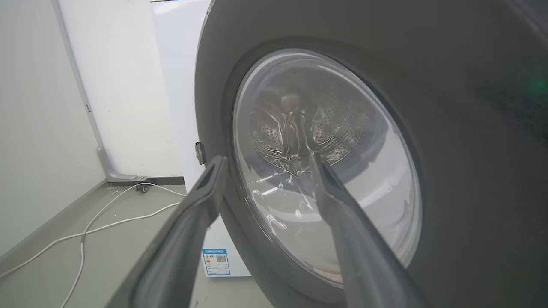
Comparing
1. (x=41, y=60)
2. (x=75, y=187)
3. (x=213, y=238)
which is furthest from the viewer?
(x=75, y=187)

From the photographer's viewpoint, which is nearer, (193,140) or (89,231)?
(193,140)

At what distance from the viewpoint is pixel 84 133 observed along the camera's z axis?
3.222ft

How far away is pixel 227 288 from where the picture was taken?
61.4 cm

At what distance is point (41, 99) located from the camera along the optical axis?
2.531 feet

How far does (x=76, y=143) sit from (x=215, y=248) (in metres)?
0.88

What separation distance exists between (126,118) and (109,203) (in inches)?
17.02

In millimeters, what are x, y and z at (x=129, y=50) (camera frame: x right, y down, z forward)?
(-626, -428, 894)

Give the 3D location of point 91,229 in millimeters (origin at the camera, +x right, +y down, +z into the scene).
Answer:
(-766, 344, 858)

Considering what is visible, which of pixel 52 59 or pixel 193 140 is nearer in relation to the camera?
pixel 193 140

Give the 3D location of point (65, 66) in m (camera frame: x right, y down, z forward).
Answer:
(-0.905, -0.359, 0.872)

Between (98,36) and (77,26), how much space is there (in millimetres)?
95

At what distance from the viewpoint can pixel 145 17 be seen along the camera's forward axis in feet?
2.75

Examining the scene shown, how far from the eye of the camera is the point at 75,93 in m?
0.93

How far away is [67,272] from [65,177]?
41.7cm

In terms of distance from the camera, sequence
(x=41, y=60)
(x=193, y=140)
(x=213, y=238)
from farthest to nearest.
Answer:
1. (x=41, y=60)
2. (x=213, y=238)
3. (x=193, y=140)

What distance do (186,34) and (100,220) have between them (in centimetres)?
97.2

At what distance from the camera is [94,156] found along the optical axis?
1037 millimetres

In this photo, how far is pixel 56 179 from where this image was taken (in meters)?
0.84

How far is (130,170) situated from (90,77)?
49.3 cm

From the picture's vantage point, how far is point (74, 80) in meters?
0.92

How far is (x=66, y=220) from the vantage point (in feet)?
2.88

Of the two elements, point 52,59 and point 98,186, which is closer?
point 52,59
